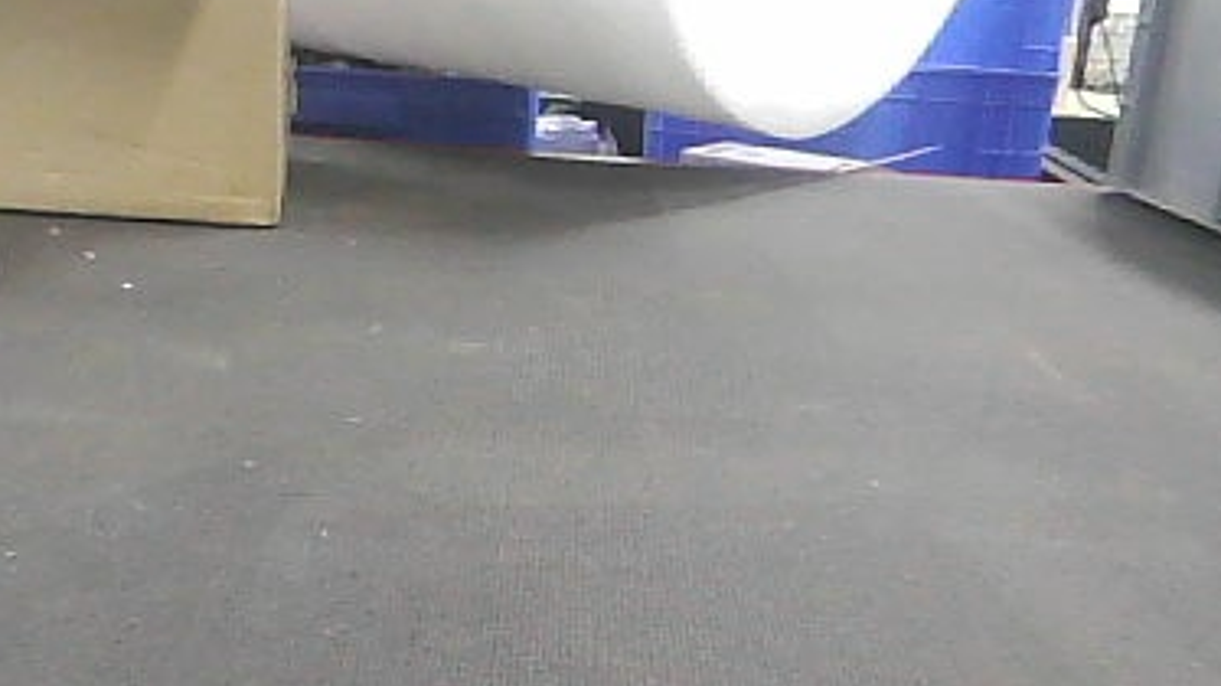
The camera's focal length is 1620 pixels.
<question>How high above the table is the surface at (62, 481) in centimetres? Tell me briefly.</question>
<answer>Measured up from the table, the surface at (62, 481) is at 0.0 cm.</answer>
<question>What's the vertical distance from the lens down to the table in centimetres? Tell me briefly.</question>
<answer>The camera is 20.8 cm above the table.</answer>
